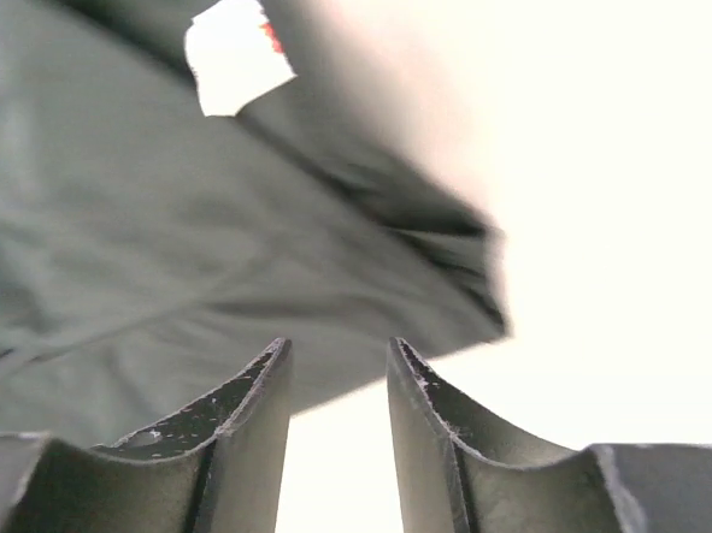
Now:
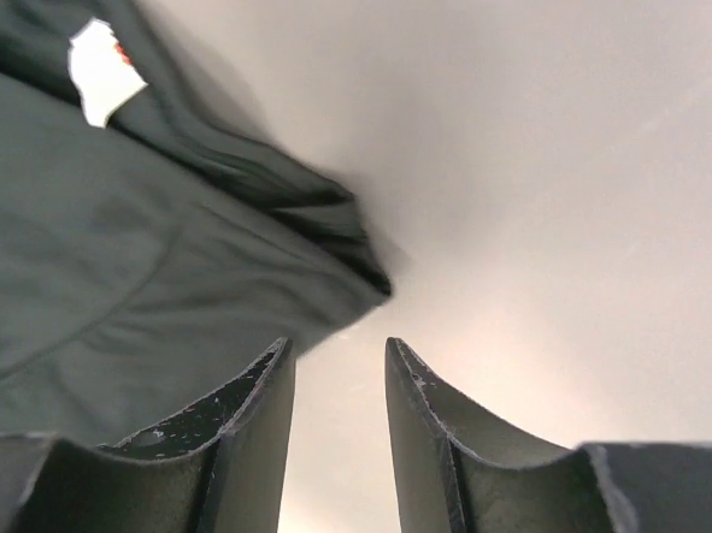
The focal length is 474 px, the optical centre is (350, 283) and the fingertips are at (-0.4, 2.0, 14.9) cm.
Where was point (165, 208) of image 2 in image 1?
[274, 212]
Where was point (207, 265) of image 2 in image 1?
[308, 276]
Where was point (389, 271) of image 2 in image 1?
[508, 308]
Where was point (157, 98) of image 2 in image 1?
[302, 93]
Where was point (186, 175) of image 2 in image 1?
[310, 181]
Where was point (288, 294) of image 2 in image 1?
[392, 317]
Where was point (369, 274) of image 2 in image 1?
[488, 309]
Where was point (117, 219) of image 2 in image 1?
[214, 214]
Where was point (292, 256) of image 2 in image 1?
[407, 281]
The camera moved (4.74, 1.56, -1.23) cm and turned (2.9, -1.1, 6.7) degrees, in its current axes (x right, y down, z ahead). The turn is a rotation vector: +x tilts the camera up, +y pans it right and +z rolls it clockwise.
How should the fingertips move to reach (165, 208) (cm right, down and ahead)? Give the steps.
Same point in image 1: (274, 212)
Lens distortion: small
Corrected for the turn = (274, 212) rotated by (-2.9, 1.1, -6.7) degrees = (277, 245)
Parallax in x = 277 - 165 = 112 px
Pixels from centre = 277 - 350 = -73 px
Depth = (focal length * move right - pixels from centre * move ahead) / parallax = (474 * 4.74 - (-73) * (-1.23)) / 112 = (2246.76 - 89.79) / 112 = 2156.97 / 112 = 19.3 cm
Right of the camera = (x - centre x) * depth / focal length = (165 - 350) * 19.3 / 474 = -7.5 cm
Down from the camera = (y - centre y) * depth / focal length = (208 - 283) * 19.3 / 474 = -3.1 cm
Offset = (right, down, depth) - fingertips = (-7.5, -3.1, 19.3) - (-0.4, 2.0, 14.9) = (-7.1, -5.1, 4.4) cm
Between the fingers? no
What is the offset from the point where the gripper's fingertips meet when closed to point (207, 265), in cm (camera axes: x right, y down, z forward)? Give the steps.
Same point in image 1: (308, 276)
Lens distortion: small
Corrected for the turn = (308, 276) rotated by (-2.9, 1.1, -6.7) degrees = (318, 304)
Parallax in x = 318 - 207 = 111 px
Pixels from centre = 318 - 350 = -32 px
Depth = (focal length * move right - pixels from centre * move ahead) / parallax = (474 * 4.74 - (-32) * (-1.23)) / 111 = (2246.76 - 39.36) / 111 = 2207.4 / 111 = 19.9 cm
Right of the camera = (x - centre x) * depth / focal length = (207 - 350) * 19.9 / 474 = -6.0 cm
Down from the camera = (y - centre y) * depth / focal length = (265 - 283) * 19.9 / 474 = -0.8 cm
Offset = (right, down, depth) - fingertips = (-6.0, -0.8, 19.9) - (-0.4, 2.0, 14.9) = (-5.6, -2.8, 5.0) cm
Between the fingers? no
